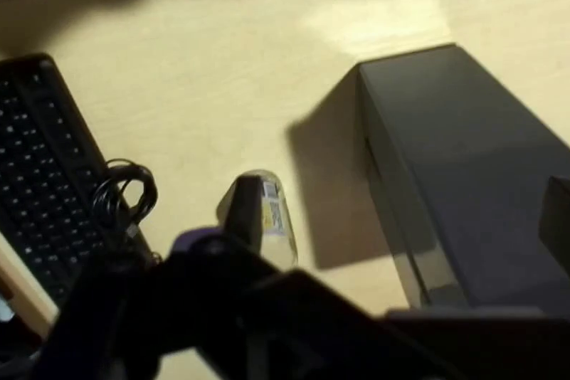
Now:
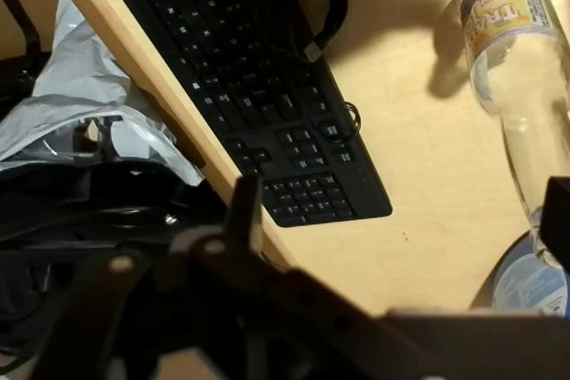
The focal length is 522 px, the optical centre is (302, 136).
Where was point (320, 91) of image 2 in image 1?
[135, 251]
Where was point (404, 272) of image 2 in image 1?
[194, 369]
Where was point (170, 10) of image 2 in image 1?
[14, 200]
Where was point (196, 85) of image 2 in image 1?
[28, 250]
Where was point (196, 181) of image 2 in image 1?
[8, 316]
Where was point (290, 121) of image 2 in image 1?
hidden
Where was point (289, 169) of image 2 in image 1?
hidden
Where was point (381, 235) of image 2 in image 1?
hidden
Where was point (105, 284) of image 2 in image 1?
on the gripper
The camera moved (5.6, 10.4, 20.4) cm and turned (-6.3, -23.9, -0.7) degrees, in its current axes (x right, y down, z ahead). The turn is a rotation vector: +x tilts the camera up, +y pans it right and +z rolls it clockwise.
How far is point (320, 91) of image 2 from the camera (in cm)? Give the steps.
In image 1: (135, 251)
Lens distortion: small
With the camera's turn undone = (135, 251) rotated by (6.3, 23.9, 0.7) degrees = (358, 187)
Shift in y = 187 − 91 = 96 px
Pixels from centre = 187 − 136 = 51 px
Depth = (focal length × move down − pixels from centre × move ahead) ÷ shift = (522 × 10.4 − 51 × 20.4) ÷ 96 = (5428.8 − 1040.4) ÷ 96 = 4388.4 ÷ 96 = 45.7 cm
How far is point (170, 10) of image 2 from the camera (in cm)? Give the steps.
In image 1: (14, 200)
Lens distortion: small
With the camera's turn undone = (14, 200) rotated by (6.3, 23.9, 0.7) degrees = (257, 135)
Shift in y = 135 − 10 = 125 px
Pixels from centre = 135 − 136 = -1 px
Depth = (focal length × move down − pixels from centre × move ahead) ÷ shift = (522 × 10.4 − (-1) × 20.4) ÷ 125 = (5428.8 − (-20.4)) ÷ 125 = 5449.2 ÷ 125 = 43.6 cm
